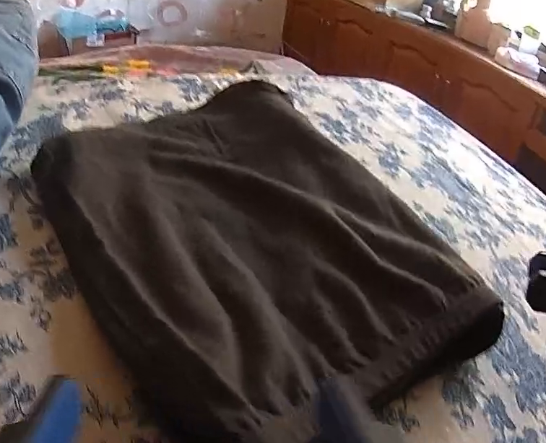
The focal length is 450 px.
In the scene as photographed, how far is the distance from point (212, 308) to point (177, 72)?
4.064 feet

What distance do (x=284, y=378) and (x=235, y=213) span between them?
119 millimetres

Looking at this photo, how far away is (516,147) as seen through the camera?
1.365 metres

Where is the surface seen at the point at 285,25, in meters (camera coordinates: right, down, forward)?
(0.101, -1.074, 2.293)

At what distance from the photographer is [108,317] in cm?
19.0

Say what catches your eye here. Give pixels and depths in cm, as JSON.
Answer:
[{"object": "dark brown folded pants", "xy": [253, 252], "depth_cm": 23.7}, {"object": "cluttered wooden sideboard", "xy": [484, 79], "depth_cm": 141.2}]

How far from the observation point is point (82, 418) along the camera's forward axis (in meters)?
0.153

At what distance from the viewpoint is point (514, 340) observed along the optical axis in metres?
0.244

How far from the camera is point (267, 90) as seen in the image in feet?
1.279

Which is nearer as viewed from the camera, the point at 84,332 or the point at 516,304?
the point at 84,332

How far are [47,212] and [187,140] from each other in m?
0.123

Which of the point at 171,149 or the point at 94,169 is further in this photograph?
the point at 171,149

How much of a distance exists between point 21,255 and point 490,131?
156.5cm

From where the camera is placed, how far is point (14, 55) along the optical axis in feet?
0.805

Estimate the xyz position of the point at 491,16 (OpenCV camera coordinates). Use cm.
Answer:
(94.5, -87.4, 158.3)

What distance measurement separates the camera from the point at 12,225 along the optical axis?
0.771 ft

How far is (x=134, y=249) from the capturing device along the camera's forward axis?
0.736 ft

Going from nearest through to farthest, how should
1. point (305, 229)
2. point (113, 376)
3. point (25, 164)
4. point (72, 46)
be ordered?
point (113, 376), point (305, 229), point (25, 164), point (72, 46)
